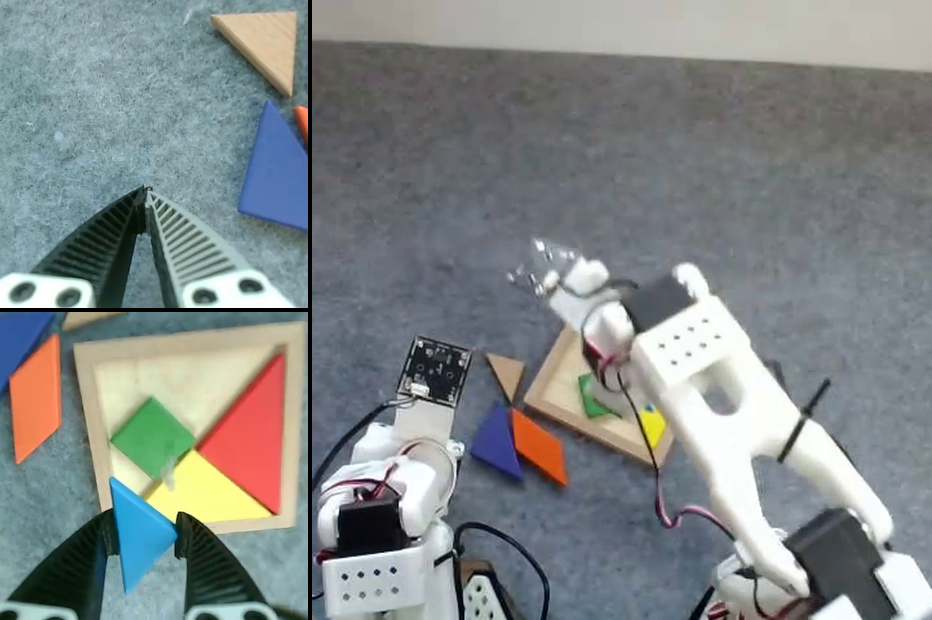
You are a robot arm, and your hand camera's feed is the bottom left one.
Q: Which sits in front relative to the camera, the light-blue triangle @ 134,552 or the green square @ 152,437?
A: light-blue triangle
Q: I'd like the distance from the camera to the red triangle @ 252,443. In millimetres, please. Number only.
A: 168
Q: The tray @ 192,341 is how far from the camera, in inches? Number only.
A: 6.0
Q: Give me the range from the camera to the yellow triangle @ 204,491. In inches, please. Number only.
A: 6.9
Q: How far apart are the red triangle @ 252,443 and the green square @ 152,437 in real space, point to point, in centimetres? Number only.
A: 5.8
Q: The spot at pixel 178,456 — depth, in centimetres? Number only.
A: 16.9
